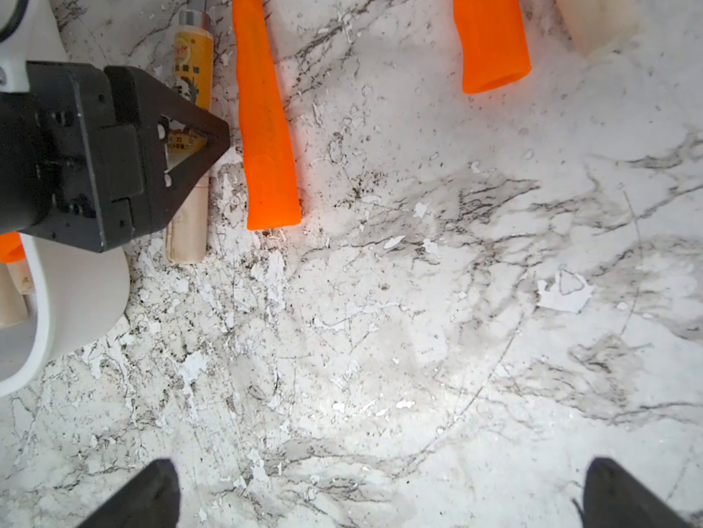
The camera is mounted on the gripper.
Order the spot at (x=554, y=479) and the spot at (x=115, y=285) by distance to the camera: which is closest? Answer: The spot at (x=554, y=479)
What depth would a depth sensor at the camera report for the spot at (x=604, y=156)? Answer: 19.3 centimeters
From the camera, how far is the spot at (x=303, y=141)? Answer: 24.3 centimeters
Estimate depth: the spot at (x=663, y=302). Answer: 19.2 centimeters
how far away is the spot at (x=689, y=386) from the camera in this shot Answer: 19.3 centimeters
Give me the depth of the spot at (x=485, y=409). Answer: 22.7 centimeters
